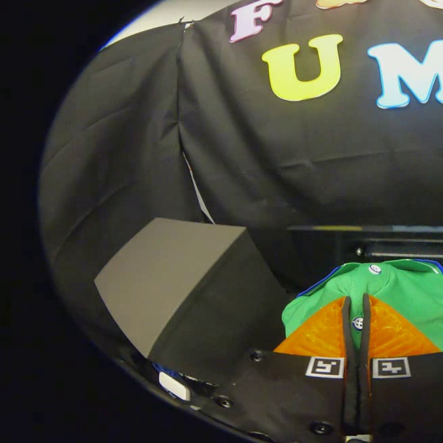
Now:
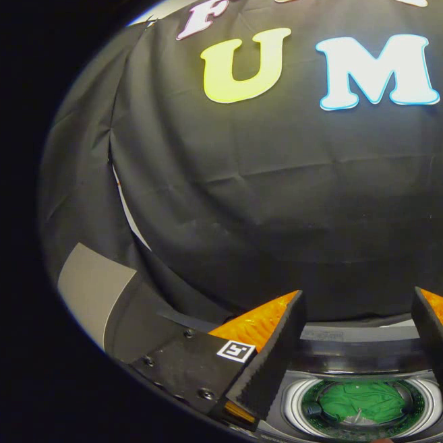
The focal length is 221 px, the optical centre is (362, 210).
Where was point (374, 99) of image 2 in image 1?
[423, 99]
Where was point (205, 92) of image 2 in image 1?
[273, 91]
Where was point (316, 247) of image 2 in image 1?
[373, 224]
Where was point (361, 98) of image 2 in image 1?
[411, 98]
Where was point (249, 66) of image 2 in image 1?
[310, 69]
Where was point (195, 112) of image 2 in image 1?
[265, 108]
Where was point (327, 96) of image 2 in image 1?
[382, 96]
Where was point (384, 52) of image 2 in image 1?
[427, 57]
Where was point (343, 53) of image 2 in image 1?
[392, 58]
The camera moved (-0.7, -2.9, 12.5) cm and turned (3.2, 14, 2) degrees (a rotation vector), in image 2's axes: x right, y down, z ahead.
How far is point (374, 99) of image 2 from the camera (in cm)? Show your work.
In image 1: (423, 99)
Lens distortion: too large to triangulate
Depth by eye ≈ 58.2 cm
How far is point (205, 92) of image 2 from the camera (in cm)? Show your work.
In image 1: (273, 91)
Lens distortion: too large to triangulate
Depth by eye ≈ 48.9 cm
